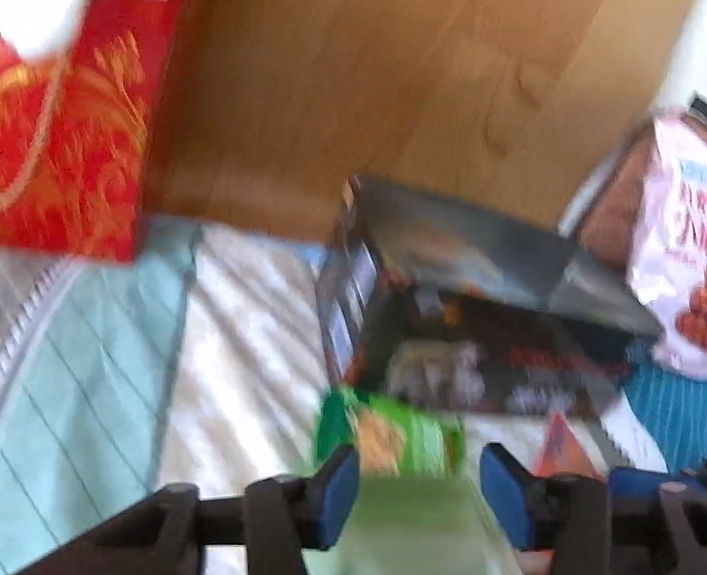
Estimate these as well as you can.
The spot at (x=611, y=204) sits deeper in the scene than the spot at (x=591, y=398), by 134 mm.
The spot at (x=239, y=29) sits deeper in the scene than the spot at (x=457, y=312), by 83 mm.
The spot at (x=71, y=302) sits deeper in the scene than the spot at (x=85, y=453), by 66 mm.
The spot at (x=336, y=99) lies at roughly 351 mm from the camera.
